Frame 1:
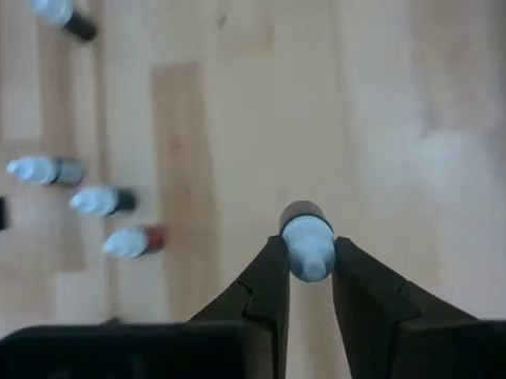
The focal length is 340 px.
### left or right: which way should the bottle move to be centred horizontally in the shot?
right

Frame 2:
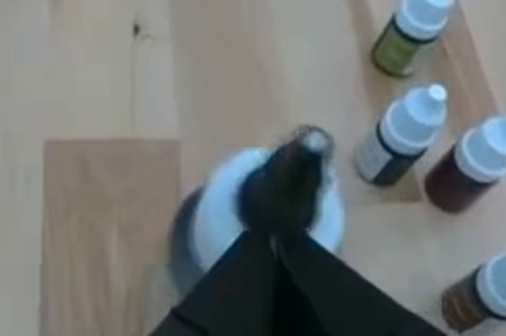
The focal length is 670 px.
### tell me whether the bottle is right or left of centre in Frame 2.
right

